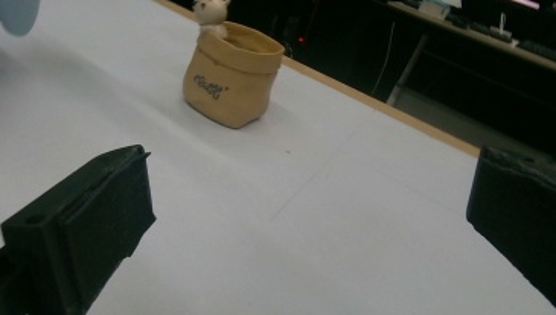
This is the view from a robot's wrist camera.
Could you estimate how far the point at x=188, y=247 is from the camera?
A) 0.115 meters
B) 0.195 meters
-> B
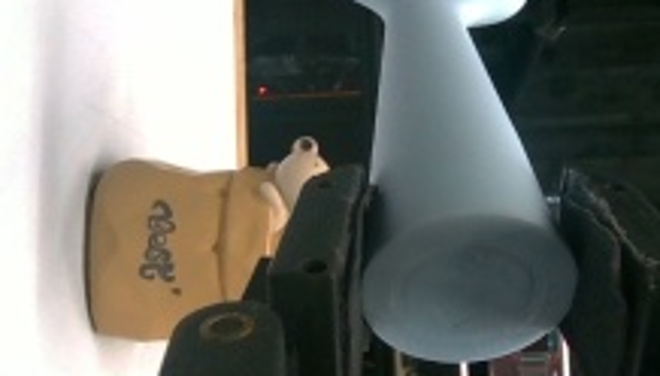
Could you estimate how far the point at x=240, y=250 is from the camera?
A) 0.153 meters
B) 0.269 meters
-> B
